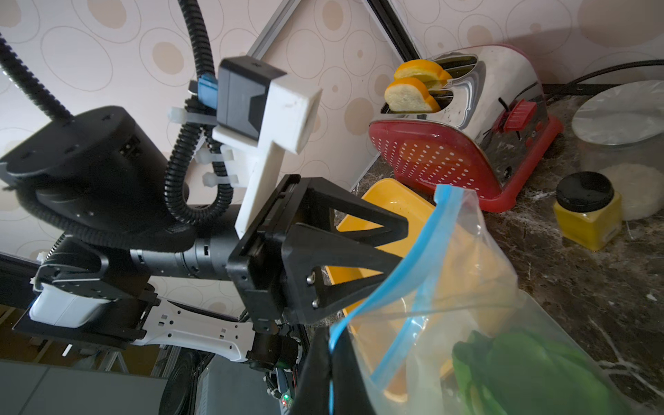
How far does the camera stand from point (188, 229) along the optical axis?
0.163 metres

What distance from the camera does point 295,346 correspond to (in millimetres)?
560

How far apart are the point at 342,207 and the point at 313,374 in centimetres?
11.9

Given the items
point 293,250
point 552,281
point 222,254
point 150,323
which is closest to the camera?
point 293,250

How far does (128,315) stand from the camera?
0.366 metres

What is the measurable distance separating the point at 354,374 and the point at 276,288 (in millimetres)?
85

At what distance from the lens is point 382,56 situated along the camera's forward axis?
2.246 feet

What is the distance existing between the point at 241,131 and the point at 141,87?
0.582 meters

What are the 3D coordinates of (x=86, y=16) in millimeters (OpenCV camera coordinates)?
(-470, -340, 445)

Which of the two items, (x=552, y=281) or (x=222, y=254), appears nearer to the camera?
(x=222, y=254)

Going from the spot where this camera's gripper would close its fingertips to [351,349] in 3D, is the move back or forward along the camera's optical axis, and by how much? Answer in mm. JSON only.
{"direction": "back", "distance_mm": 18}

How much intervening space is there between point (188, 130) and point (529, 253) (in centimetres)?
44.8

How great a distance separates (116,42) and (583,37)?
33.79 inches

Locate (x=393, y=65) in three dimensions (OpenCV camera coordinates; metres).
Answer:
(0.189, -0.399, 0.707)

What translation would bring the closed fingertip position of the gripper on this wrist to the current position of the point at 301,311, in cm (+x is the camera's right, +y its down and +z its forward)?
(-2.0, 1.3, 5.5)

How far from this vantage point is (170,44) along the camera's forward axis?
0.504 metres

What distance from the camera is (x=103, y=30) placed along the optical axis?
460 mm

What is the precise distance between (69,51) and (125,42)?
3.83 inches

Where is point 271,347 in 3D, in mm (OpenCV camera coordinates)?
(-130, 287, 506)

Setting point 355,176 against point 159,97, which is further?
point 355,176

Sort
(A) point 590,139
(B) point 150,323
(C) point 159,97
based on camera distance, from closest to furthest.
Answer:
(A) point 590,139, (B) point 150,323, (C) point 159,97

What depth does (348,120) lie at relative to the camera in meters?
0.722

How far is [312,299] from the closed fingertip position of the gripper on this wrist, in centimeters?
5.4

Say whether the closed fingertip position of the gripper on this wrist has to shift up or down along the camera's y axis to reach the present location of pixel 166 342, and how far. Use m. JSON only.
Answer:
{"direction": "down", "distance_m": 0.165}

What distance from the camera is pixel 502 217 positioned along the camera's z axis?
0.397m

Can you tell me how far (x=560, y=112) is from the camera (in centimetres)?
40.9

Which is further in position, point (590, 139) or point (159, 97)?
point (159, 97)
